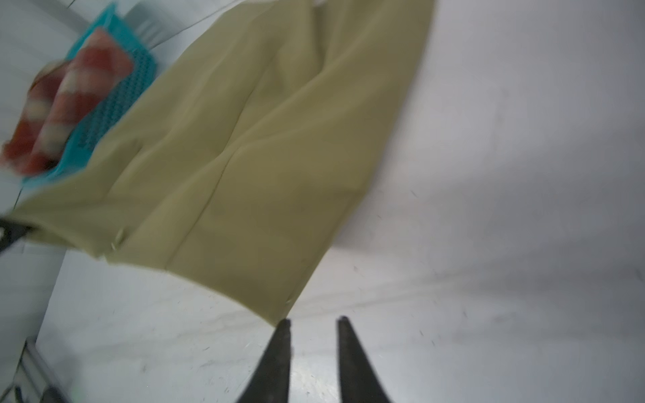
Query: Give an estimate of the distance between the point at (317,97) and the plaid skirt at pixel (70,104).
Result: 42.0 centimeters
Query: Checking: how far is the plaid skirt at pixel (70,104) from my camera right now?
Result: 35.9 centimeters
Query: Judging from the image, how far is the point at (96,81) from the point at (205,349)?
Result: 43.8 centimeters
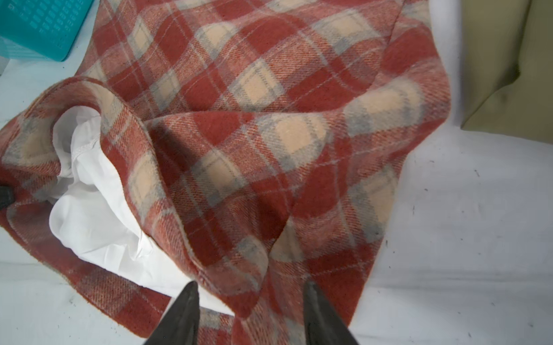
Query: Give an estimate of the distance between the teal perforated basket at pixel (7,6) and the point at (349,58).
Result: 44.1 centimeters
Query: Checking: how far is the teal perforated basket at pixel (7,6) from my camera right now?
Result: 24.9 centimeters
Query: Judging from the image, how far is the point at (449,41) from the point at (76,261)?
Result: 39.8 centimeters
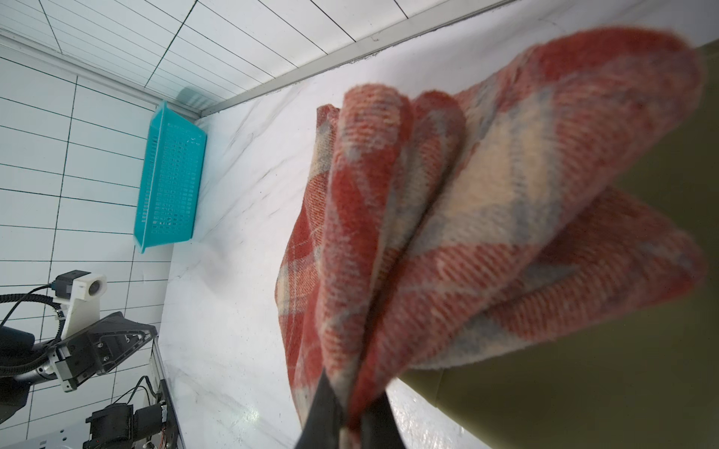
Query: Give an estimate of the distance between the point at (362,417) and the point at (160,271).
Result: 100.4 centimeters
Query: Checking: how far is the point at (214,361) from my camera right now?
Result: 47.8 centimeters
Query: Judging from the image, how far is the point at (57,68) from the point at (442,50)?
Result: 92.5 centimeters
